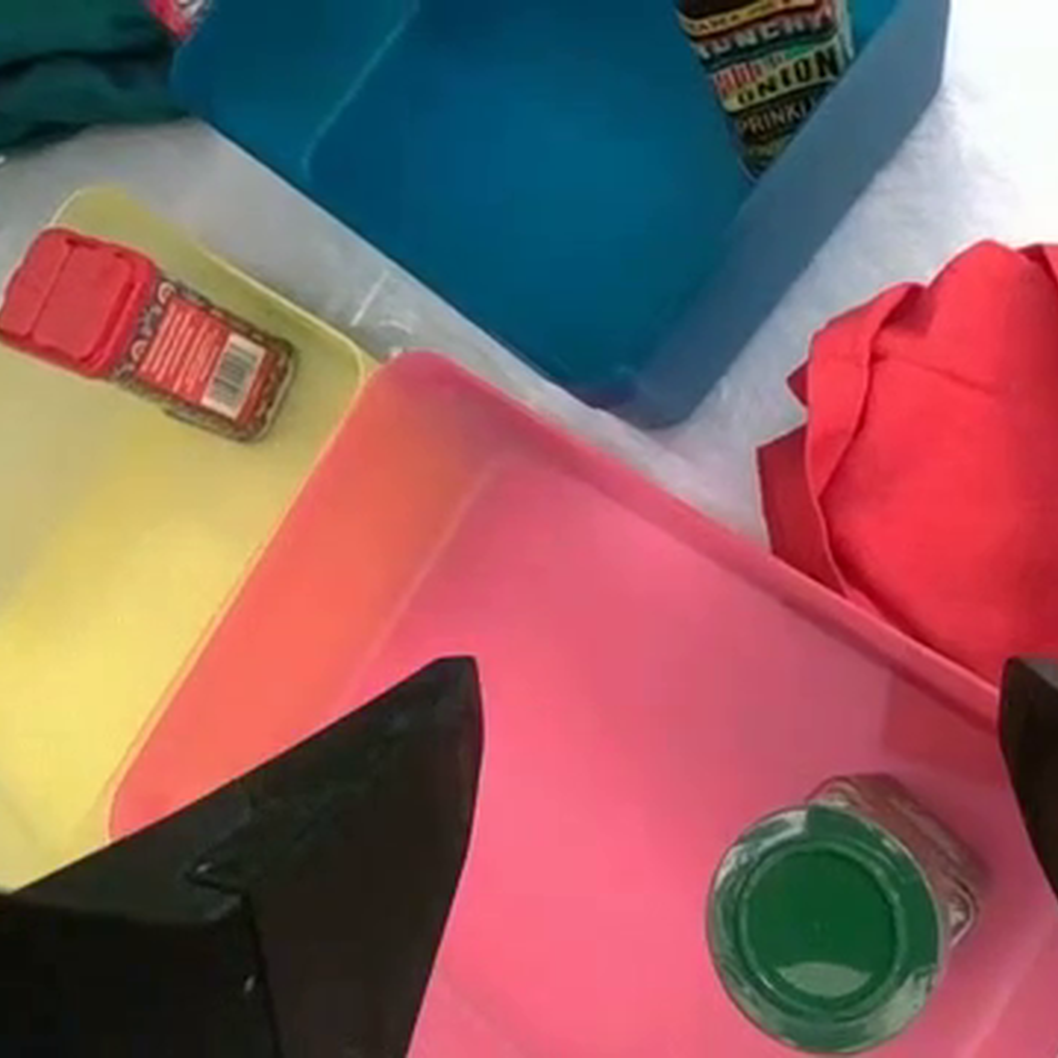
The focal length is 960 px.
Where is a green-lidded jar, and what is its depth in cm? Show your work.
Location: (844, 909)
Edge pixels: (749, 825), (928, 1004)
Span in the image = √((928 − 749)² + (1004 − 825)²) = 253 px
Actual span ≈ 4.5 cm
Depth = focal length × actual span ÷ span in the image = 960 × 4.5 ÷ 253 = 17.1 cm
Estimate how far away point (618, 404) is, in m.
0.293
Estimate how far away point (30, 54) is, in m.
0.456
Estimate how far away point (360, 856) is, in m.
0.074
